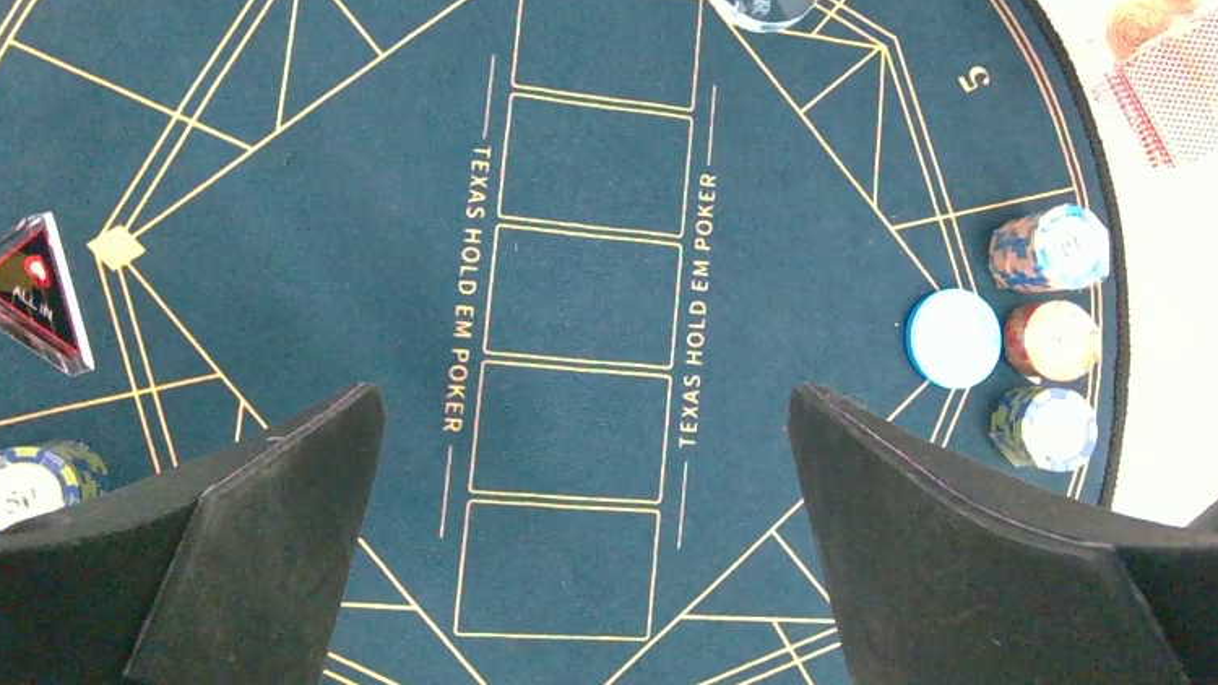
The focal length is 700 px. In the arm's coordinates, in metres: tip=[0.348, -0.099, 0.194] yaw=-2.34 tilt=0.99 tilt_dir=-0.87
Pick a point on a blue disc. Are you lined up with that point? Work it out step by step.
Blue disc: at (952, 323)
Going straight down, the gripper lands at: (541, 384)
Gap right in the picture ≈ 0.206 m
Gap up in the picture ≈ 0.029 m
Picture right, in the arm's axes = (cos(yaw), sin(yaw)) = (cos(-2.34), sin(-2.34)) = (-0.696, -0.718)
Picture up, in the arm's axes = (-sin(yaw), cos(yaw)) = (0.718, -0.696)
Move = gap right × picture right + gap up × picture up = 0.206 × (-0.696, -0.718) + 0.029 × (0.718, -0.696) = (-0.123, -0.168) m
Target = tip + move = (0.348, -0.099) + (-0.123, -0.168) = (0.225, -0.267) m
Length of the move = √((-0.123)² + (-0.168)²) = 0.208 m
Lined up (within 0.02 m)? 0.208 ≥ 0.02, so no
